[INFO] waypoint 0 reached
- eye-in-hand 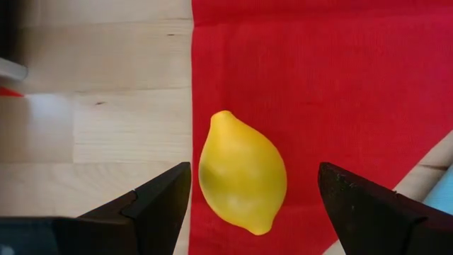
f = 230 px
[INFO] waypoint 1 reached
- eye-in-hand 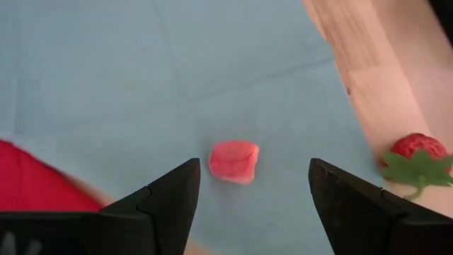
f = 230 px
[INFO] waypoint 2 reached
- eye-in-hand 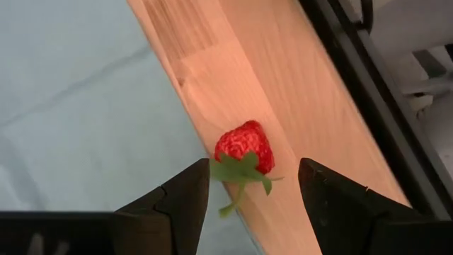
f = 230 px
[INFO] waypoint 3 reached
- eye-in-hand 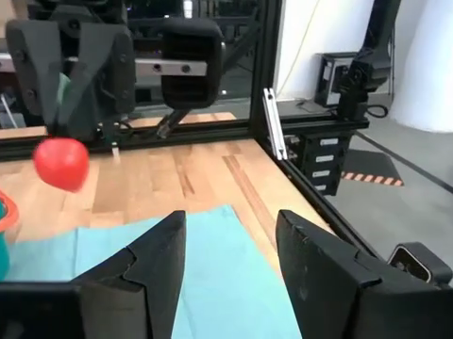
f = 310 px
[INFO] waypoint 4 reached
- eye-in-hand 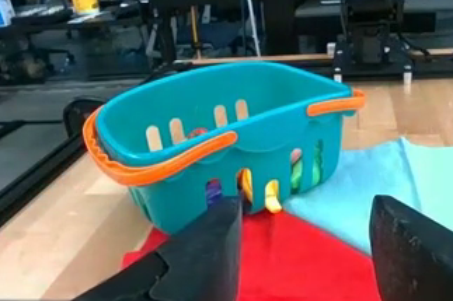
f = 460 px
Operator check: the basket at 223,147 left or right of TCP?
left

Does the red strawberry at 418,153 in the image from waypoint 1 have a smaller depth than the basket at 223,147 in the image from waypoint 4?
yep

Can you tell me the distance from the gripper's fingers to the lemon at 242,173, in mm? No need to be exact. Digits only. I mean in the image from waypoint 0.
10

